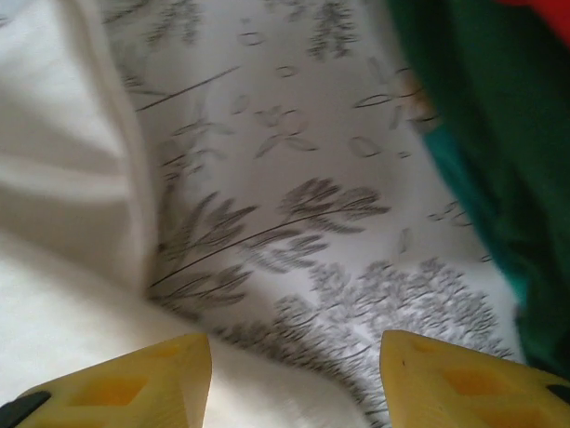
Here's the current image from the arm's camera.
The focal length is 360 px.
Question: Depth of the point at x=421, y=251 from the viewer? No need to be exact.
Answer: Roughly 11 cm.

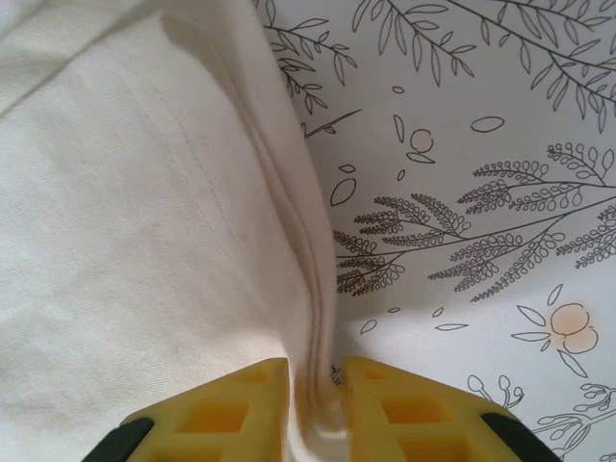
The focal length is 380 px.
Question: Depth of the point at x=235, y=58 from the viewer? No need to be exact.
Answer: Roughly 9 cm.

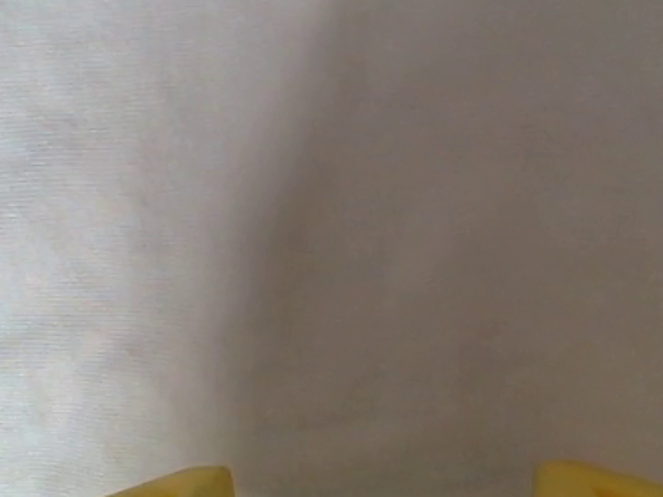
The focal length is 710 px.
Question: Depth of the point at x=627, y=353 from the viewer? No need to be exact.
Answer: Roughly 10 cm.

